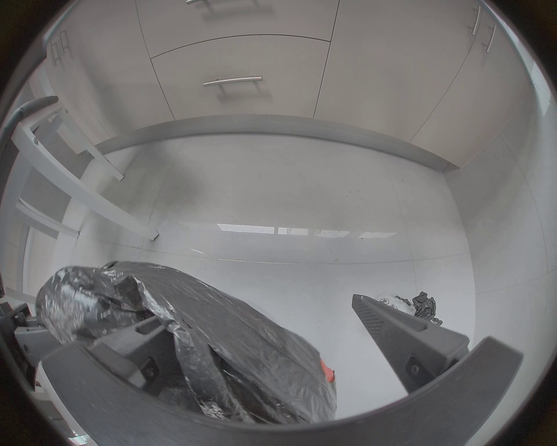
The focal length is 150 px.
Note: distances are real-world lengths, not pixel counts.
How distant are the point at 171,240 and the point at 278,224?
291mm

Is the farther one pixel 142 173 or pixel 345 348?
pixel 142 173

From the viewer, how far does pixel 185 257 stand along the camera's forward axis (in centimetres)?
33.1

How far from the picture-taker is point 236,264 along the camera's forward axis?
335 mm

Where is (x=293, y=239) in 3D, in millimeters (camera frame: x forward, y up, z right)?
(365, -41, 38)

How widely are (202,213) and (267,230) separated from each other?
7.26 inches

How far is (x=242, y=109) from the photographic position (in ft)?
1.241

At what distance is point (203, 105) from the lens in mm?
353

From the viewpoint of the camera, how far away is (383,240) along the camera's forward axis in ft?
1.237

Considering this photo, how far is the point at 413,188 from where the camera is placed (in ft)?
1.529

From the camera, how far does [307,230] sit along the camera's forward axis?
0.376 m

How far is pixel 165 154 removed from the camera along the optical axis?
46.4cm

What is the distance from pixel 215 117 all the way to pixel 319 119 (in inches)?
14.08

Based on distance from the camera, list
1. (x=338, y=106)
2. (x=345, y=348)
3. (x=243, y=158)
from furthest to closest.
(x=243, y=158) > (x=338, y=106) > (x=345, y=348)

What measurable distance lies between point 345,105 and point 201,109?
16.98 inches

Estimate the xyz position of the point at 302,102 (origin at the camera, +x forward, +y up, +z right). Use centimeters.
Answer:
(35.1, 34.1, 6.9)

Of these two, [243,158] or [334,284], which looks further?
[243,158]

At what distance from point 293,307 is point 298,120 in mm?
555

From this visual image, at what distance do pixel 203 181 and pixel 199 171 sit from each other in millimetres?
49

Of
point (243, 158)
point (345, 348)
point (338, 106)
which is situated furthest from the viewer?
point (243, 158)

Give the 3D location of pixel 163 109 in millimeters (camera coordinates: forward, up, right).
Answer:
(336, 370, -374)

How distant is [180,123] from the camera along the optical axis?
439 mm

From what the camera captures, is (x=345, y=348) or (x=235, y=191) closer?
(x=345, y=348)
